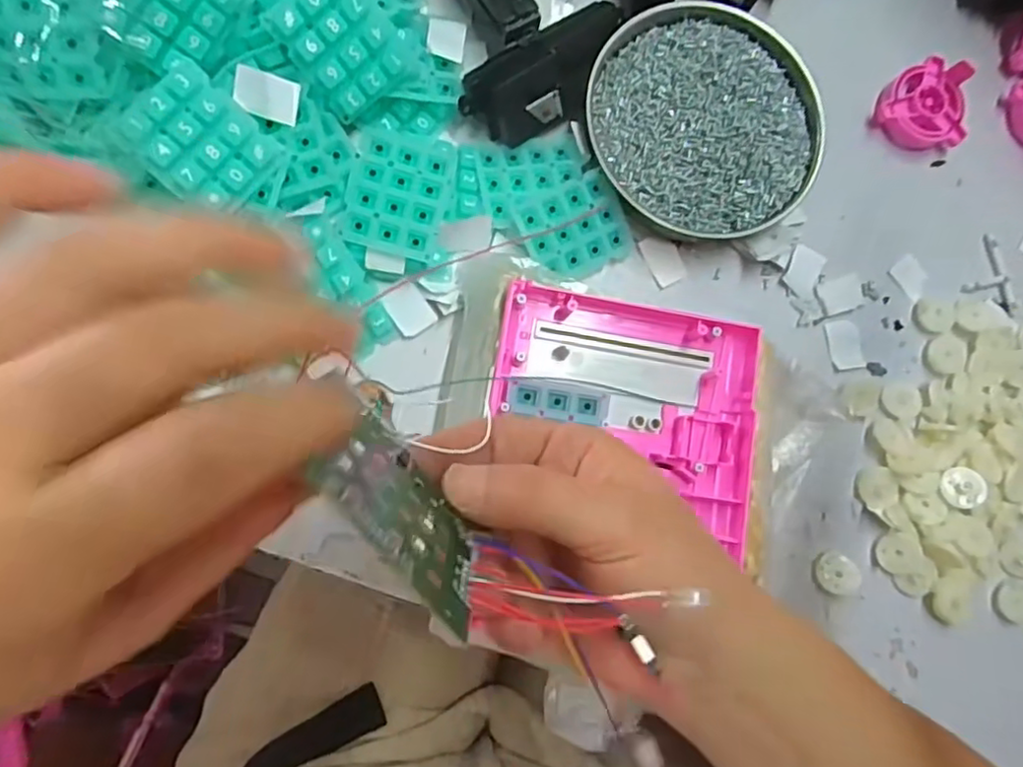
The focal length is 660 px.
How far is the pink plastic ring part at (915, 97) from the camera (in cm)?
40.3
